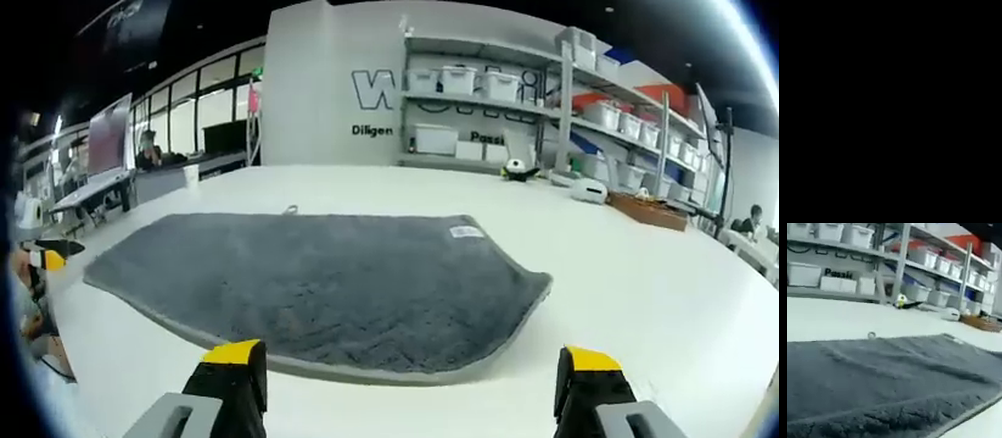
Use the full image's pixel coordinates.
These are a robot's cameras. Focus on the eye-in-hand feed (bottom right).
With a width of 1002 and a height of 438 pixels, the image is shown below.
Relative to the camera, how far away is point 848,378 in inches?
11.39

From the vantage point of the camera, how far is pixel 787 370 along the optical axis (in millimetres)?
265

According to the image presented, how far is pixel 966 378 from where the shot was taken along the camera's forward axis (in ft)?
1.289

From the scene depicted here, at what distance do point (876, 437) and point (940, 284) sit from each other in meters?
4.309

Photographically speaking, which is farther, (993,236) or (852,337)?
(993,236)

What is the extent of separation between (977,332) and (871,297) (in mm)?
1703

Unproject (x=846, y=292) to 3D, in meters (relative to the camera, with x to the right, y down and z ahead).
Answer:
(-0.560, -0.460, 2.464)

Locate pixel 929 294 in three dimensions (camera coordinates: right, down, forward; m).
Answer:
(0.613, -0.620, 3.602)

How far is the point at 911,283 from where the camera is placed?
3784mm

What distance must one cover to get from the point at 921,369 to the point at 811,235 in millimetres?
2287

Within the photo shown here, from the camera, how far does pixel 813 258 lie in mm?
2582

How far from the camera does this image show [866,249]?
2.327 metres

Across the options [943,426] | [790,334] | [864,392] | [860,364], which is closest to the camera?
[943,426]

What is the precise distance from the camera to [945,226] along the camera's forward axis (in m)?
4.041

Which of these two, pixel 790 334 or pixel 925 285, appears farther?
pixel 925 285

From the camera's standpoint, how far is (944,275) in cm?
335.8

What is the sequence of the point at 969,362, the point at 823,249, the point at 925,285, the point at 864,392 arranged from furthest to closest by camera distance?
the point at 925,285 → the point at 823,249 → the point at 969,362 → the point at 864,392

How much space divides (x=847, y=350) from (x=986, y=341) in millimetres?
753

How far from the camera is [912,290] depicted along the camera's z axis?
3.333m

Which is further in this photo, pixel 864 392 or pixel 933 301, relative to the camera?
pixel 933 301

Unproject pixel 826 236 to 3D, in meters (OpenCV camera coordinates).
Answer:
(-0.674, -1.023, 2.029)

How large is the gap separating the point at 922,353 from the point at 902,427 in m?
0.298

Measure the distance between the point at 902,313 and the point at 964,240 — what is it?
425.0 cm
